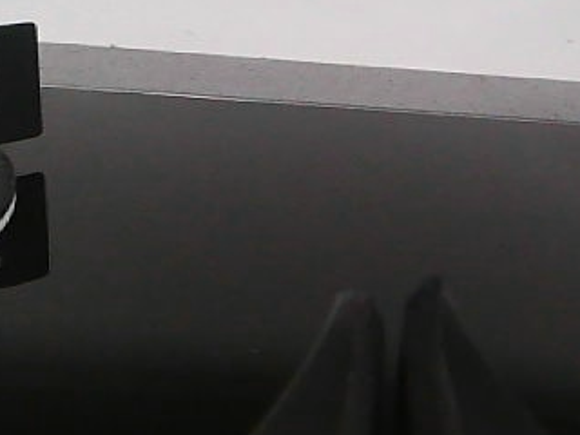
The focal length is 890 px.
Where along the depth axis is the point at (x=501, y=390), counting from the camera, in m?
0.09 m
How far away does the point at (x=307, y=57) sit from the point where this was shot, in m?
0.55 m
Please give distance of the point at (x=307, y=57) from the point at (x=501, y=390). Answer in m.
0.48 m
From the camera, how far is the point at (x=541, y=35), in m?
0.53 m
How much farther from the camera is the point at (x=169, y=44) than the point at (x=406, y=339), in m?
0.45 m
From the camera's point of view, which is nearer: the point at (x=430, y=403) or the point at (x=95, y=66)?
The point at (x=430, y=403)
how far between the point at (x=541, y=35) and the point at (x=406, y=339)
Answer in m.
0.46 m
